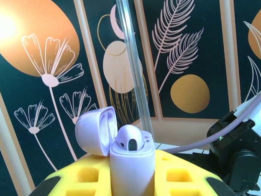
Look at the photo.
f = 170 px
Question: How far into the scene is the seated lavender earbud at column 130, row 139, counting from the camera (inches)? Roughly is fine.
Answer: approximately 3 in

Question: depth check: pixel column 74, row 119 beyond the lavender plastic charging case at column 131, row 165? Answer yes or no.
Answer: yes

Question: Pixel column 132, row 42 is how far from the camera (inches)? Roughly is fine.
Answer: approximately 32 in

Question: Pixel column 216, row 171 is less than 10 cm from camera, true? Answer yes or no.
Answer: no

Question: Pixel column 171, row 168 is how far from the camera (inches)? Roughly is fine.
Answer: approximately 3 in

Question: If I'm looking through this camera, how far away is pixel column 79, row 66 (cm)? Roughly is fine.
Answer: approximately 62 cm

